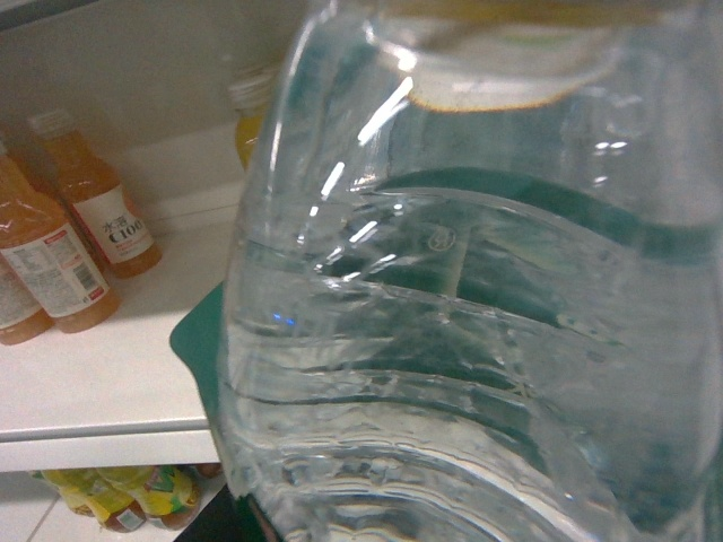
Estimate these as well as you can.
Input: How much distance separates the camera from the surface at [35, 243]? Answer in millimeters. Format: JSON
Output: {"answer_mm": 420}
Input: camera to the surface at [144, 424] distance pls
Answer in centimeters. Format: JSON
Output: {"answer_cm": 33.6}
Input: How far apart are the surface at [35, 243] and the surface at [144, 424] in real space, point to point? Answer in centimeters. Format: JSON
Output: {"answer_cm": 22.0}
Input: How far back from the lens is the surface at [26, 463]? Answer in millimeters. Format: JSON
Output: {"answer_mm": 367}
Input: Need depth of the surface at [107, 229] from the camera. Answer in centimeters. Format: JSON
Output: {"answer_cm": 51.7}
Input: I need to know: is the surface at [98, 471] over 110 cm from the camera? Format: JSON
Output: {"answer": false}
